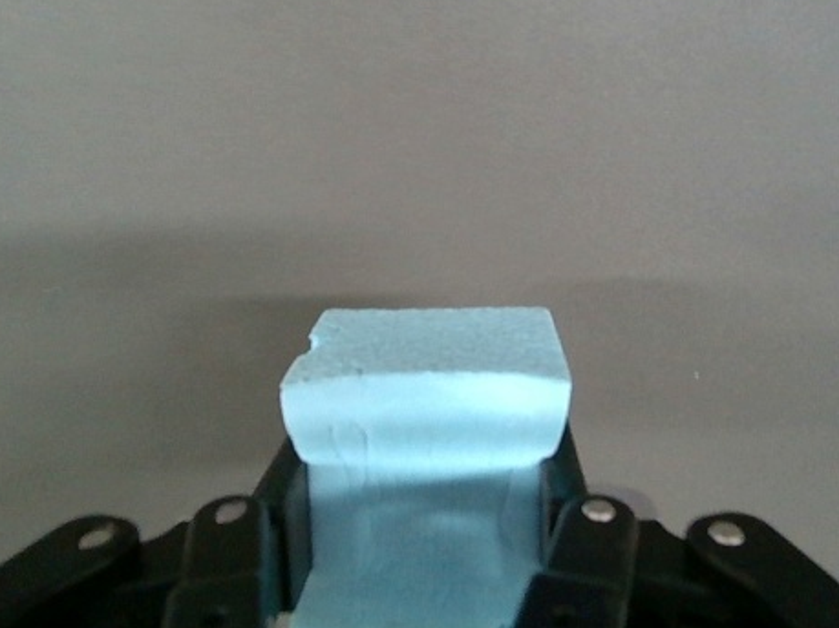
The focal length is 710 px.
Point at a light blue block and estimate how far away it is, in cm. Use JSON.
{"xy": [424, 415], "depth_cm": 13.7}
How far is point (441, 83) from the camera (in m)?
0.288
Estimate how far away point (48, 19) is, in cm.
26.9
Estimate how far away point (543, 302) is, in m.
0.311
